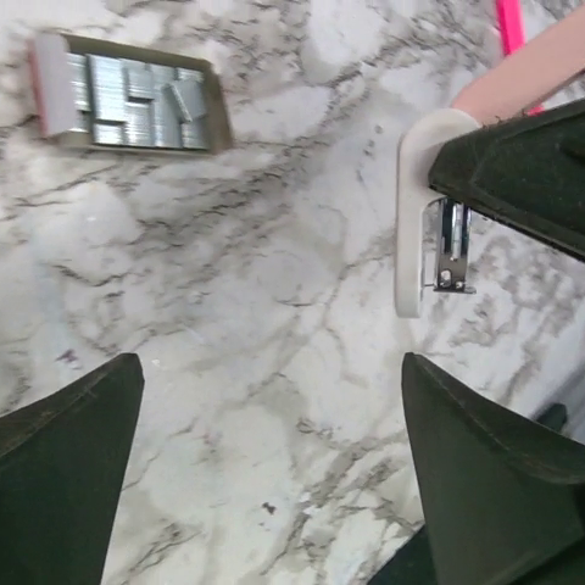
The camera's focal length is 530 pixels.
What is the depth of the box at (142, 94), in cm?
21.9
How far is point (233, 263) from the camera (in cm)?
26.0
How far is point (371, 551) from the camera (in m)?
0.339
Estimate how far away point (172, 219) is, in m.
0.237
